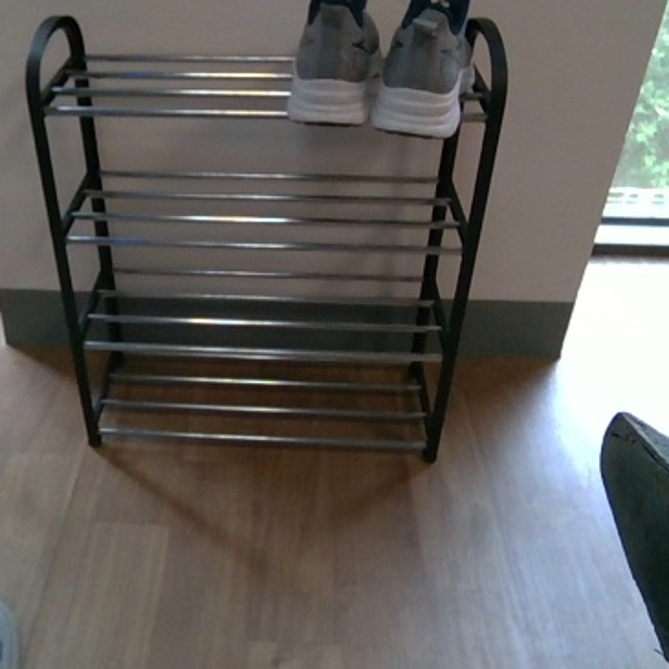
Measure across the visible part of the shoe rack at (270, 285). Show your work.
Actual size ≈ 52.6 cm
Edge pixels: (51, 238), (478, 240)
Apparent size = √((478 − 51)² + (240 − 238)²) = 427 px
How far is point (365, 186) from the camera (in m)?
1.088
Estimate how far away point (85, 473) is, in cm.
95.4
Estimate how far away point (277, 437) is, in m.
0.998
